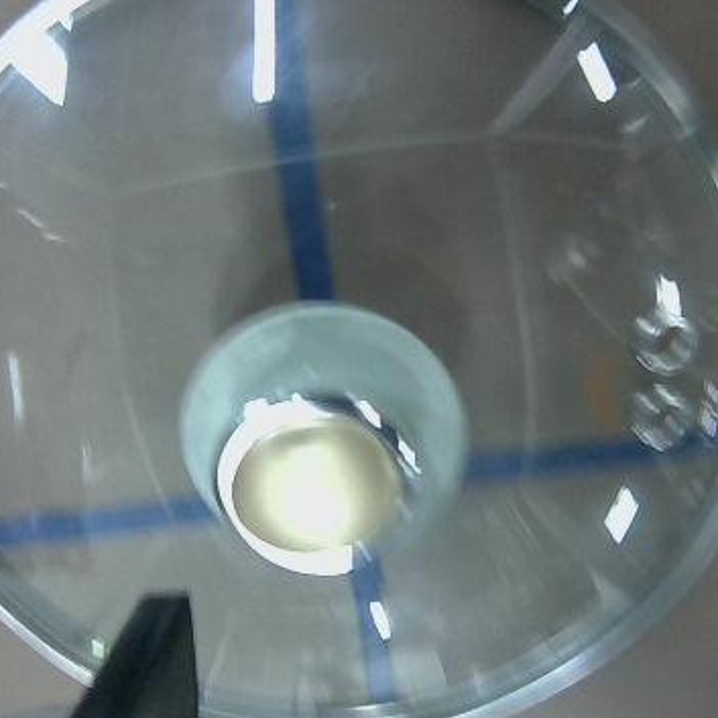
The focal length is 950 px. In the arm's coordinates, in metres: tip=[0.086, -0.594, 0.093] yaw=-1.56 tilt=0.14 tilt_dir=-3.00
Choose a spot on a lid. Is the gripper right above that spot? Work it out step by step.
Lid: pixel (226, 273)
Where the gripper would land: (453, 407)
Offset right in the image ≈ -0.057 m
Offset up in the image ≈ 0.038 m
Image right, in the arm's axes = (cos(yaw), sin(yaw)) = (cos(-1.56), sin(-1.56)) = (0.011, -1.000)
Image up, in the arm's axes = (-sin(yaw), cos(yaw)) = (1.000, 0.011)
Move = offset right × image right + offset up × image up = -0.057 × (0.011, -1.000) + 0.038 × (1.000, 0.011) = (0.037, 0.057) m
Goal = tip + move = (0.086, -0.594) + (0.037, 0.057) = (0.123, -0.537) m
Distance to move = √(0.037² + 0.057²) = 0.068 m
Lined up (within 0.02 m)? 0.068 ≥ 0.02, so no
